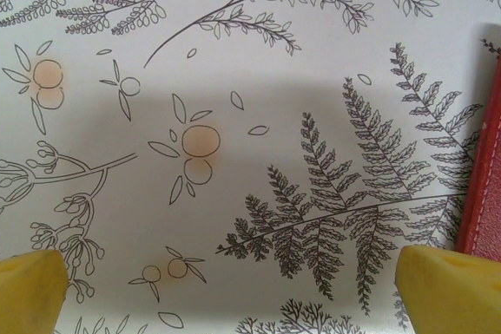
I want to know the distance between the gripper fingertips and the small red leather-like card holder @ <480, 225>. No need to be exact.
I estimate 8 centimeters.
